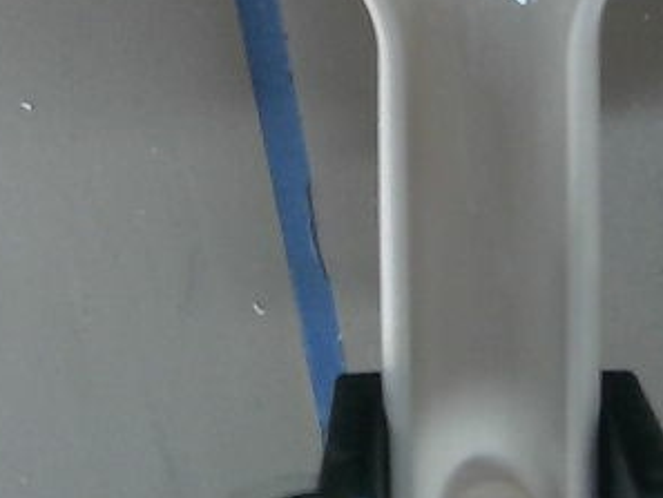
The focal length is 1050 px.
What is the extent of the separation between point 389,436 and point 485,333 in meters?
0.021

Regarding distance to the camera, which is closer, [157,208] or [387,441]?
[387,441]

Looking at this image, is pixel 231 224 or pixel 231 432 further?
pixel 231 432

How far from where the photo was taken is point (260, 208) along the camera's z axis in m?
0.260

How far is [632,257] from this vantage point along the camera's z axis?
0.246 m

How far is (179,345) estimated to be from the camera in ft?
0.917

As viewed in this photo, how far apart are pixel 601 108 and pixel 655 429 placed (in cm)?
11.7

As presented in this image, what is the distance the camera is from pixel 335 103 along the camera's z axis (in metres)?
0.246

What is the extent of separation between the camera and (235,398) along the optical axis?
28.3cm

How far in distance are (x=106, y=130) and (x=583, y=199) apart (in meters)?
0.144

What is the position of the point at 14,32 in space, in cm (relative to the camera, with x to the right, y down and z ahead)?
(-7.6, -5.2, 25.5)

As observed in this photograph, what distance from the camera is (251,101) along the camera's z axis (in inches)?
9.82

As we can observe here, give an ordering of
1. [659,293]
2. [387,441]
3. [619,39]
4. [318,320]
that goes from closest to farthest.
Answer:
[387,441], [619,39], [659,293], [318,320]

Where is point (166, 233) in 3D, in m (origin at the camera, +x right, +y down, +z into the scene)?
(-0.041, -0.004, 0.268)

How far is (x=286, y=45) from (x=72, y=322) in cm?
9.7

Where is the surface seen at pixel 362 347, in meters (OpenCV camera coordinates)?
(0.008, 0.025, 0.270)

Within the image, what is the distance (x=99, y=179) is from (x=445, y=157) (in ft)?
0.432

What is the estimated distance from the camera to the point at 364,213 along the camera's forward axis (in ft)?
0.837

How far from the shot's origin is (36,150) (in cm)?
26.6

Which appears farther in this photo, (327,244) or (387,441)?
(327,244)

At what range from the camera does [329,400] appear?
278 millimetres

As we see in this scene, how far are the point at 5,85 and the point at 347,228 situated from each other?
90 millimetres

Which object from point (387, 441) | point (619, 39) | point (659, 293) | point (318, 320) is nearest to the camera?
point (387, 441)
